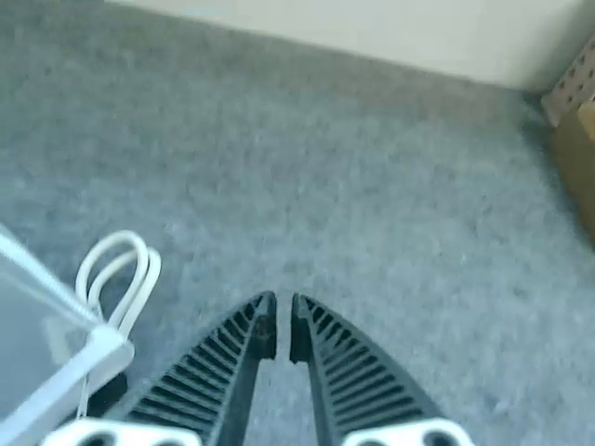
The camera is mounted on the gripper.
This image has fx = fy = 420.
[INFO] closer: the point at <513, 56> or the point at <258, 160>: the point at <258, 160>
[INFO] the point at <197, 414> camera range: 3.2 inches
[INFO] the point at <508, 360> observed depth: 11.3 inches
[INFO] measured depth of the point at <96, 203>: 11.5 inches
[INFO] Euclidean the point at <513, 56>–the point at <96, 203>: 18.9 inches
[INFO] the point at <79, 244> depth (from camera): 10.7 inches
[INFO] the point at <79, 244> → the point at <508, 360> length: 11.6 inches
